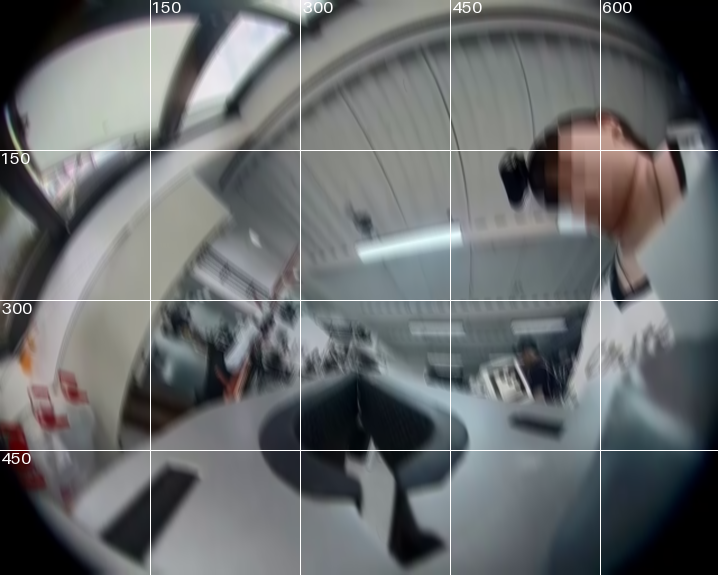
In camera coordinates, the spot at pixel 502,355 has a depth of 4.53 m.
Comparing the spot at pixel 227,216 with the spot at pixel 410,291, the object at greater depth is the spot at pixel 410,291.
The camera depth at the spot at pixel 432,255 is 2.29 m.
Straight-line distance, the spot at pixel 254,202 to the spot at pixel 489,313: 4.62 m.
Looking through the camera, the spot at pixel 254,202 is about 2.19 m away.
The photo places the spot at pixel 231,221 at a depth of 5.20 m.
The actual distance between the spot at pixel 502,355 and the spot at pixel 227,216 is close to 7.37 m.
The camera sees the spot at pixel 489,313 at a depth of 2.85 m.
